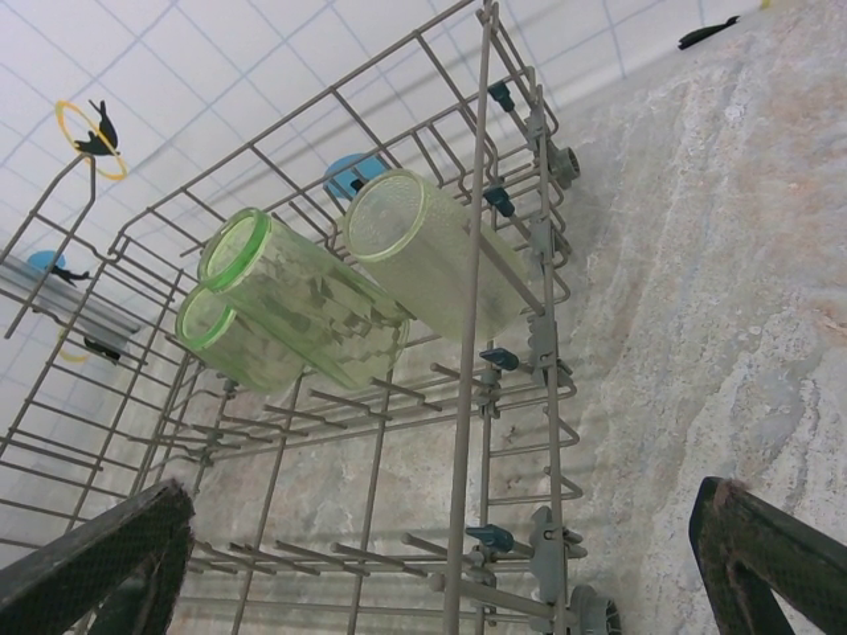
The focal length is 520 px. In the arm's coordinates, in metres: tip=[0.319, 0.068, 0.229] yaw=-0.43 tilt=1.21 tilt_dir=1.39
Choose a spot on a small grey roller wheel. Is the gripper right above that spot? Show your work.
Small grey roller wheel: at (596, 609)
Spot straight below the gripper: below the picture
Offset right in the picture ~ -0.040 m
Offset up in the picture ~ 0.013 m
Picture right, in the arm's axes = (cos(yaw), sin(yaw)) = (cos(-0.43), sin(-0.43)) = (0.909, -0.417)
Picture up, in the arm's axes = (-sin(yaw), cos(yaw)) = (0.417, 0.909)
Move = offset right * picture right + offset up * picture up = -0.040 * (0.909, -0.417) + 0.013 * (0.417, 0.909) = (-0.031, 0.028) m
Goal = tip + move = (0.319, 0.068) + (-0.031, 0.028) = (0.288, 0.096) m
Length of the move = sqrt((-0.031)**2 + 0.028**2) = 0.042 m
Lined up (within 0.02 m)? 0.042 >= 0.02, so no
